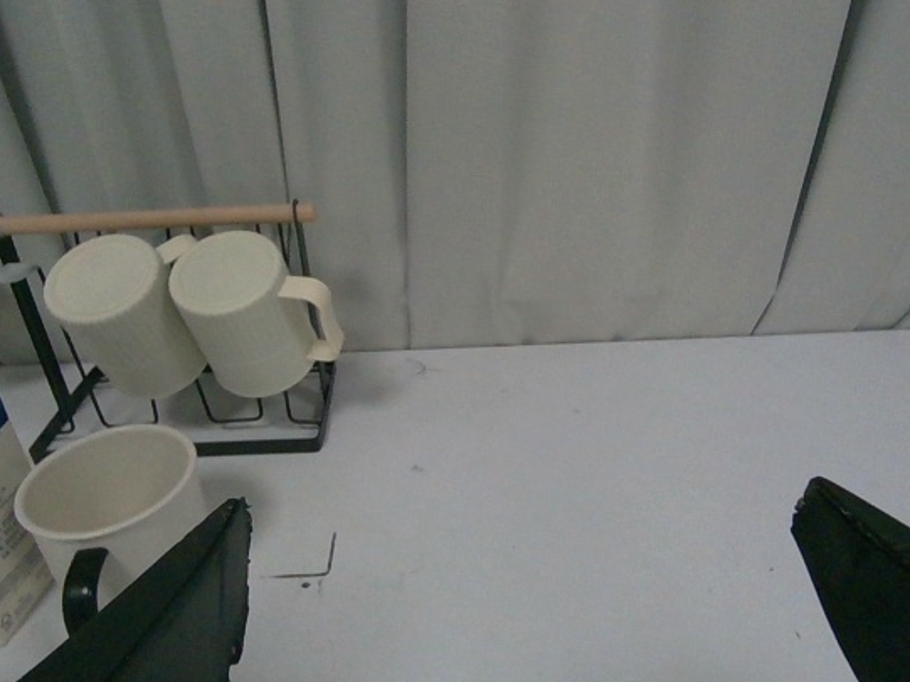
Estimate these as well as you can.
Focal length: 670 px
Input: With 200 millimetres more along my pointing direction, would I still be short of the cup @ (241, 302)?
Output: yes
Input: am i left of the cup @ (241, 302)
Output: no
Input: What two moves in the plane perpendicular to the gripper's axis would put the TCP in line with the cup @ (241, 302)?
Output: 136 millimetres to the left, 115 millimetres down
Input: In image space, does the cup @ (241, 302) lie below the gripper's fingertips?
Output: no
